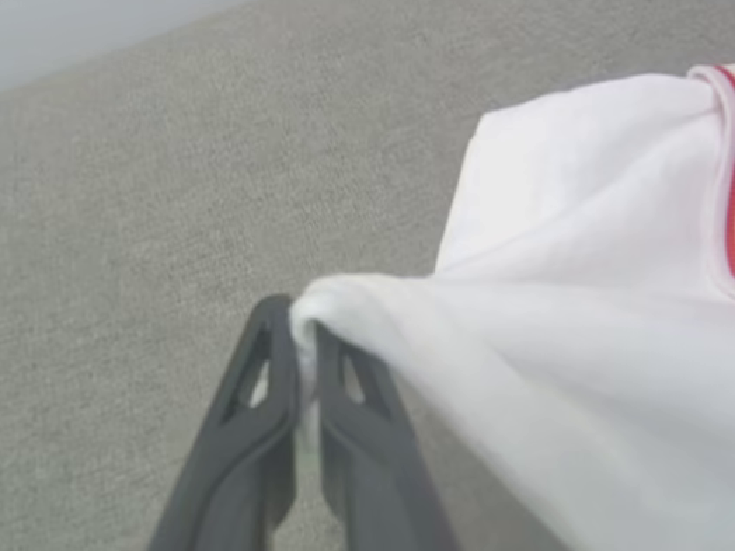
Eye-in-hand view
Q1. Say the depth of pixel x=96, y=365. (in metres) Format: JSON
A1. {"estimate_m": 0.236}

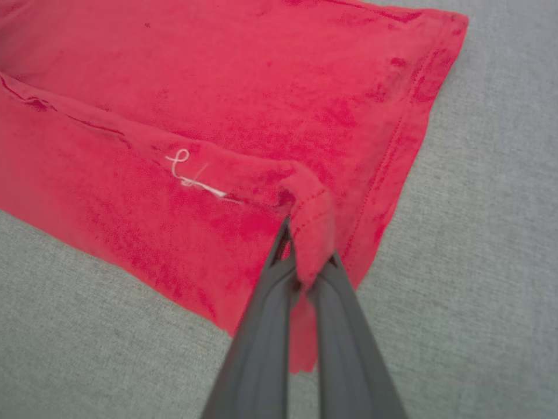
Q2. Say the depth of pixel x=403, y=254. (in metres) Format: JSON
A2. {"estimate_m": 0.152}

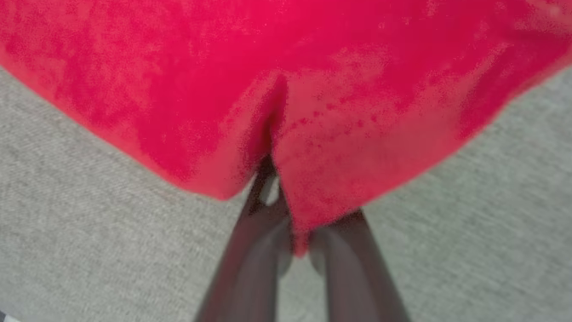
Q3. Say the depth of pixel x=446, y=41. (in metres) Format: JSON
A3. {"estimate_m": 0.089}

